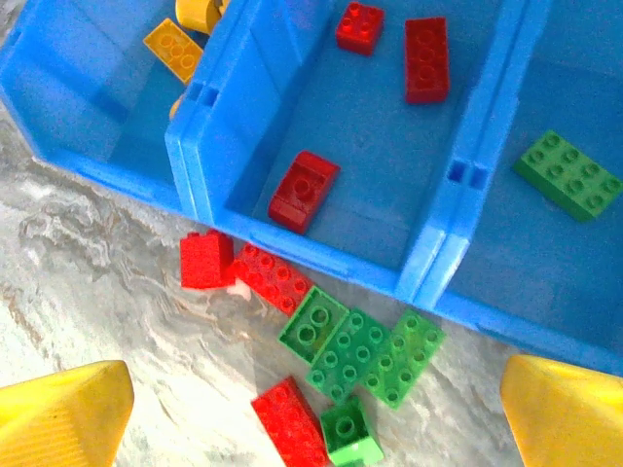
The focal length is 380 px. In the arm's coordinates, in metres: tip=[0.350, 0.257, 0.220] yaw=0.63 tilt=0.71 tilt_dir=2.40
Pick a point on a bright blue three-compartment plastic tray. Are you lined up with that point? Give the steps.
Bright blue three-compartment plastic tray: pixel (428, 263)
Where the gripper would land, going straight down: (358, 346)
Error right in the picture ≈ 0.043 m
Error up in the picture ≈ 0.045 m
Picture right, in the arm's axes = (cos(yaw), sin(yaw)) = (cos(0.63), sin(0.63)) = (0.808, 0.589)
Picture up, in the arm's axes = (-sin(yaw), cos(yaw)) = (-0.589, 0.808)
Move = error right * picture right + error up * picture up = 0.043 * (0.808, 0.589) + 0.045 * (-0.589, 0.808) = (0.008, 0.062) m
Goal = tip + move = (0.350, 0.257) + (0.008, 0.062) = (0.358, 0.319) m
Distance to move = sqrt(0.008^2 + 0.062^2) = 0.063 m
Lined up (within 0.02 m)? 0.063 >= 0.02, so no
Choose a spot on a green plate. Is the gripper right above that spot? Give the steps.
Green plate: pixel (569, 175)
Where the gripper would land, going straight down: (358, 346)
Error right in the picture ≈ 0.154 m
Error up in the picture ≈ 0.114 m
Picture right, in the arm's axes = (cos(yaw), sin(yaw)) = (cos(0.63), sin(0.63)) = (0.808, 0.589)
Picture up, in the arm's axes = (-sin(yaw), cos(yaw)) = (-0.589, 0.808)
Move = error right * picture right + error up * picture up = 0.154 * (0.808, 0.589) + 0.114 * (-0.589, 0.808) = (0.057, 0.183) m
Goal = tip + move = (0.350, 0.257) + (0.057, 0.183) = (0.407, 0.440) m
Distance to move = sqrt(0.057^2 + 0.183^2) = 0.192 m
Lined up (within 0.02 m)? 0.192 >= 0.02, so no
